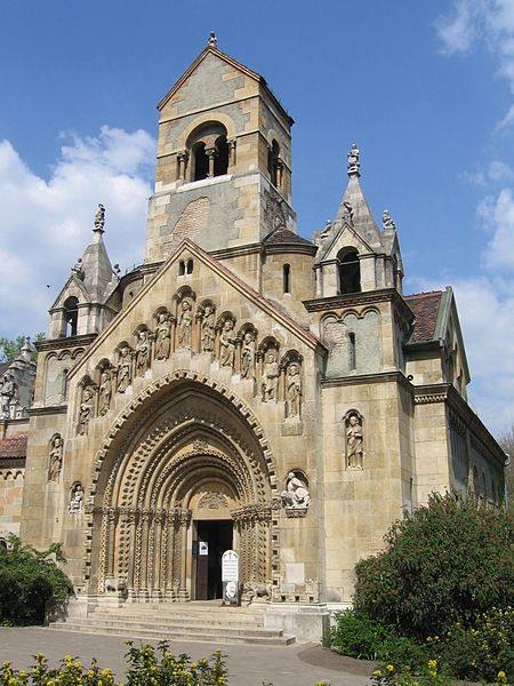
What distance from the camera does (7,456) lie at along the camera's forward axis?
2853 centimetres

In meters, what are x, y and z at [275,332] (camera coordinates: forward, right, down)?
(21.69, 0.56, -0.32)

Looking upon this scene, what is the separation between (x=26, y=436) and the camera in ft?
99.8

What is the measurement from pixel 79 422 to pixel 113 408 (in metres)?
1.50

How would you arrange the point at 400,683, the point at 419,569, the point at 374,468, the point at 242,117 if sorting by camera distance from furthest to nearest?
the point at 242,117
the point at 374,468
the point at 419,569
the point at 400,683

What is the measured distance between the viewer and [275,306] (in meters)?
22.9

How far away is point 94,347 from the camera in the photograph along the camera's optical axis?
2467 centimetres

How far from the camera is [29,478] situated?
2561cm

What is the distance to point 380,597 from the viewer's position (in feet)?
56.0

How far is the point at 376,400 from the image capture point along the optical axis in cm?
2059

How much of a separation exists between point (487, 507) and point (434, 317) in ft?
26.7

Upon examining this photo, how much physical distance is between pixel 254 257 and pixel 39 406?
9.50 metres

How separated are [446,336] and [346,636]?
446 inches

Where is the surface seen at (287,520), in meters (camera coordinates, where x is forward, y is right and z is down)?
(20.00, 0.83, 4.87)

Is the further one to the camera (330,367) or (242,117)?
(242,117)

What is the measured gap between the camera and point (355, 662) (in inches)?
625

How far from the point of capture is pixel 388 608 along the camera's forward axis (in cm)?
1708

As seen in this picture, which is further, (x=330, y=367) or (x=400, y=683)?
(x=330, y=367)

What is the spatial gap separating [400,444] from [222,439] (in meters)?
5.71

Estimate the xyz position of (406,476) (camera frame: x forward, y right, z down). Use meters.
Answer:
(20.27, 4.14, 3.70)

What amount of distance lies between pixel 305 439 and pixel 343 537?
2834 mm

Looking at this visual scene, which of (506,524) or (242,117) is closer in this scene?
(506,524)

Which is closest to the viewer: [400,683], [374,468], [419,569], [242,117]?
[400,683]
